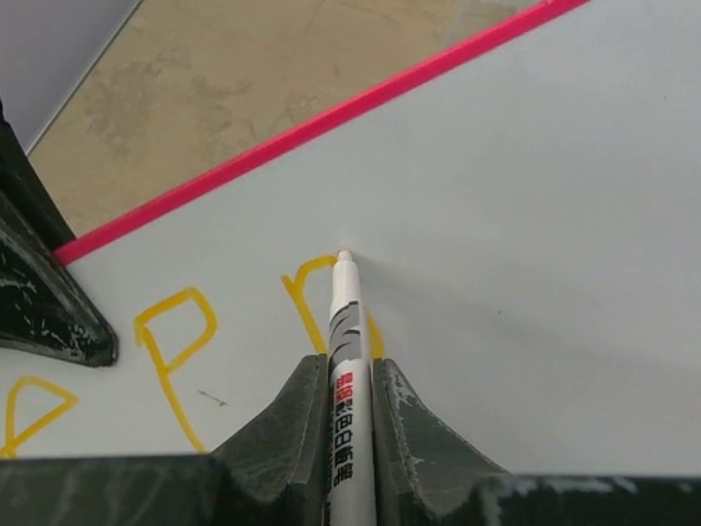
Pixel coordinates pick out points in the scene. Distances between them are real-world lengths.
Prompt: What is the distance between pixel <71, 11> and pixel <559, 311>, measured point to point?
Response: ~670 mm

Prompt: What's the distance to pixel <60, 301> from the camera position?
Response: ~185 mm

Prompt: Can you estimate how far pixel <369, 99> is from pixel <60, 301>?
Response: ~111 mm

